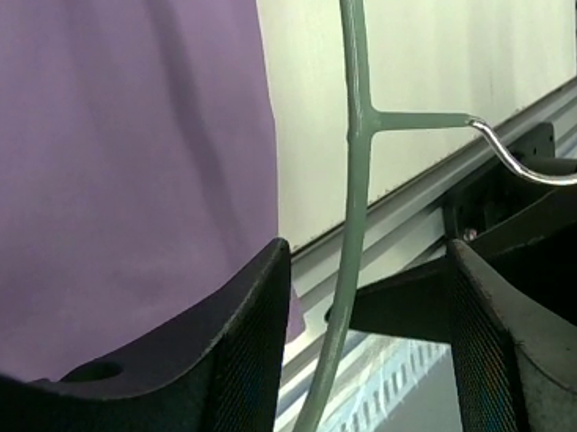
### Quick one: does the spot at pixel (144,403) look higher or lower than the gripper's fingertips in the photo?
lower

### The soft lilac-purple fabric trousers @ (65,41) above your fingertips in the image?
yes

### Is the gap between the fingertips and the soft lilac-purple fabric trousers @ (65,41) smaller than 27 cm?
yes

